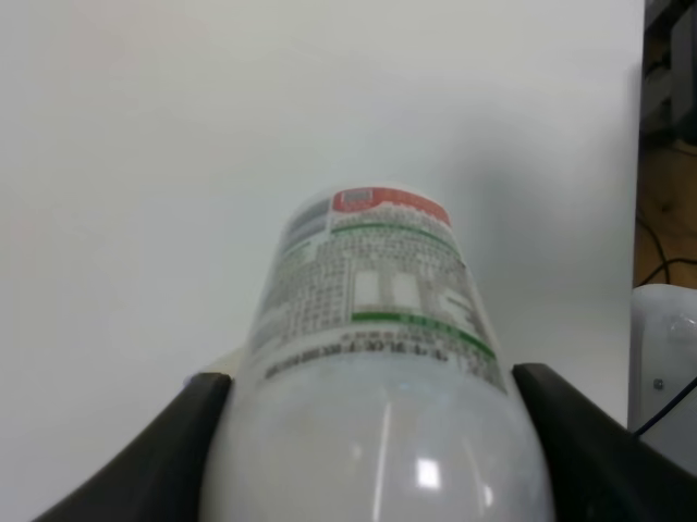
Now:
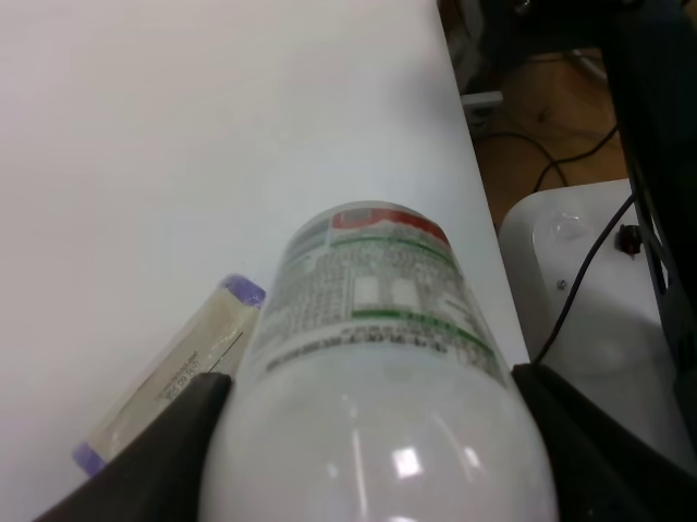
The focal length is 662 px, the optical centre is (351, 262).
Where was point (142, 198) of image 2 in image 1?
[308, 171]
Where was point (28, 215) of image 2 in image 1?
[205, 154]
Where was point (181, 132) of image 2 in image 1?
[362, 121]
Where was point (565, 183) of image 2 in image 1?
[669, 280]
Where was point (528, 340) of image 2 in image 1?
hidden
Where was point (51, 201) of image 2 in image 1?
[228, 147]
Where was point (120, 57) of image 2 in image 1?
[328, 33]
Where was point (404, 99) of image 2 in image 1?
[581, 156]
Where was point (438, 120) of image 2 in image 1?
[608, 186]
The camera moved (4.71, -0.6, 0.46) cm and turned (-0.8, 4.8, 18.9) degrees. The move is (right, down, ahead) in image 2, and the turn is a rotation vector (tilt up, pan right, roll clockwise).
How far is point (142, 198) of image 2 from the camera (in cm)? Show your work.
Match in image 1: (308, 171)
Lens distortion: small
Without the rotation = (308, 171) rotated by (0.8, -4.8, -18.9) degrees = (224, 189)
Disparity in x = 224 − 142 = 82 px
Pixels from centre = 224 − 351 = -127 px
Depth = (focal length × move right − pixels from centre × move ahead) ÷ disparity = (662 × 4.71 − (-127) × 0.46) ÷ 82 = (3118.02 − (-58.42)) ÷ 82 = 3176.44 ÷ 82 = 38.7 cm
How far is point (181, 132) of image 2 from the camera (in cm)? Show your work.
Match in image 1: (362, 121)
Lens distortion: small
Without the rotation = (362, 121) rotated by (0.8, -4.8, -18.9) degrees = (259, 124)
Disparity in x = 259 − 181 = 78 px
Pixels from centre = 259 − 351 = -92 px
Depth = (focal length × move right − pixels from centre × move ahead) ÷ disparity = (662 × 4.71 − (-92) × 0.46) ÷ 78 = (3118.02 − (-42.32)) ÷ 78 = 3160.34 ÷ 78 = 40.5 cm
